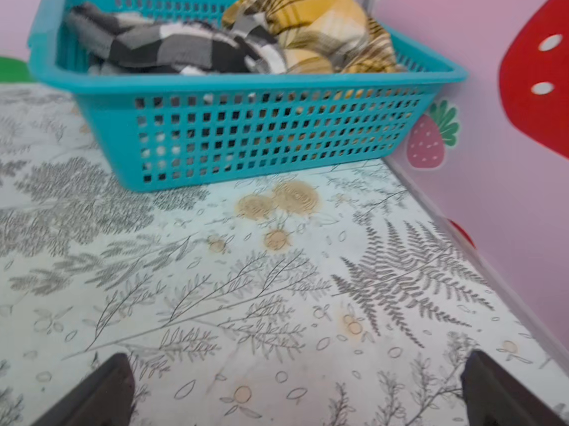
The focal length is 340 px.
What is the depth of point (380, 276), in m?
0.256
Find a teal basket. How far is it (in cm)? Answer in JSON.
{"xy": [181, 131], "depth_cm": 24.3}
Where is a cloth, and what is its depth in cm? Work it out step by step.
Position in the image: (131, 43)
Opposite edges: (77, 37), (281, 52)
Size in pixels = sqrt((281 - 77)^2 + (52 - 37)^2) = 205 px
Physical size ≈ 16.6 cm
Distance from the camera = focal length * physical size / size in pixels = 340 * 16.6 / 205 = 27.5 cm
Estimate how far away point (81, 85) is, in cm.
18.3
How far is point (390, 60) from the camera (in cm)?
33.5
